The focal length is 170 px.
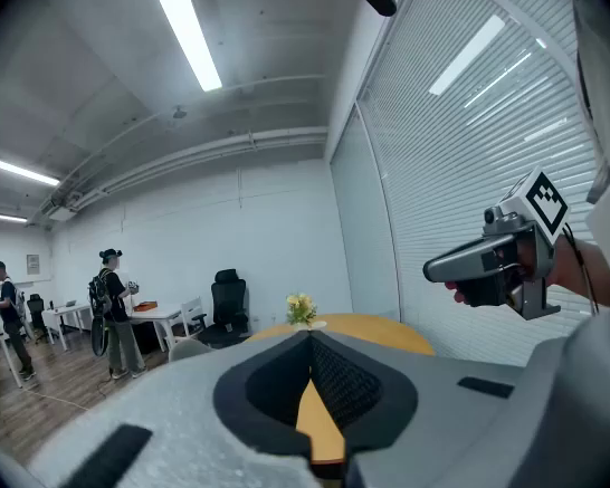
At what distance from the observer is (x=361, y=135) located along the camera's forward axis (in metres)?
1.248

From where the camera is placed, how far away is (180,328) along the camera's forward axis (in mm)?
1714

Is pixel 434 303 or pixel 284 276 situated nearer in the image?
pixel 434 303

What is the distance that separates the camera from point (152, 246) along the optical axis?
2304mm

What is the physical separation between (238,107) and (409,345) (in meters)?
3.002

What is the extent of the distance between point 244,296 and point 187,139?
2746 mm

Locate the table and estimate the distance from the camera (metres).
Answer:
[390, 327], 0.829 metres

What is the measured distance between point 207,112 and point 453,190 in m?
2.870

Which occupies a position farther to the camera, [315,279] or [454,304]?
[315,279]

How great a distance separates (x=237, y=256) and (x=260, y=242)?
0.403 m

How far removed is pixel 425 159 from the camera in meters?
0.682

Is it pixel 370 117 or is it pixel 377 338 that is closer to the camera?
pixel 377 338

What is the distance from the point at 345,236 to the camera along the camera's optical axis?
2.168 m

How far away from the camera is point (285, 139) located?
207.1cm

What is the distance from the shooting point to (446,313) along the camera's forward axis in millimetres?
657

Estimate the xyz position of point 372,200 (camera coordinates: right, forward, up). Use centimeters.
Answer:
(54.4, 128.5, 35.5)

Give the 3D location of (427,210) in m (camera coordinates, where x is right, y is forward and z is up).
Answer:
(0.622, 0.740, 0.175)

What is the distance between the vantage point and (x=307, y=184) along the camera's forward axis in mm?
2458
